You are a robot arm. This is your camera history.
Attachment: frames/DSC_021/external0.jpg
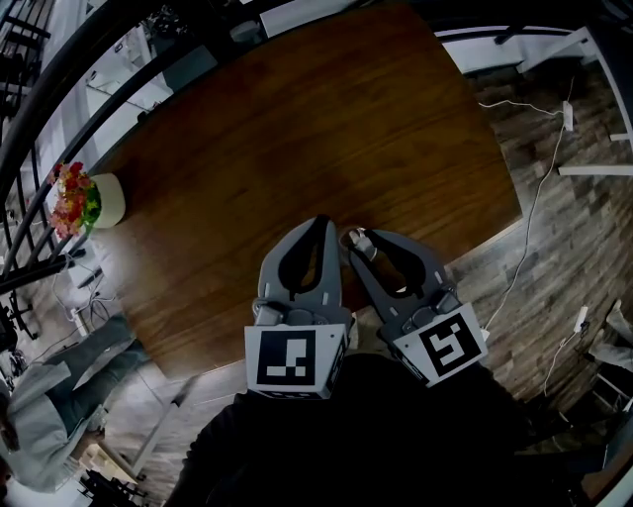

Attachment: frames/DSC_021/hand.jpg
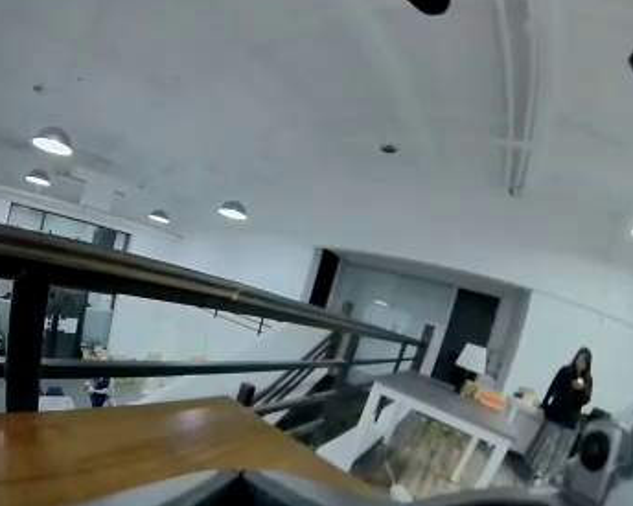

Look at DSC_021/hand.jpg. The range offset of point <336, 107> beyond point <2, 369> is 3.3 m.
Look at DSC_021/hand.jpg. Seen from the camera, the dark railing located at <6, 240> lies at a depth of 0.2 m.
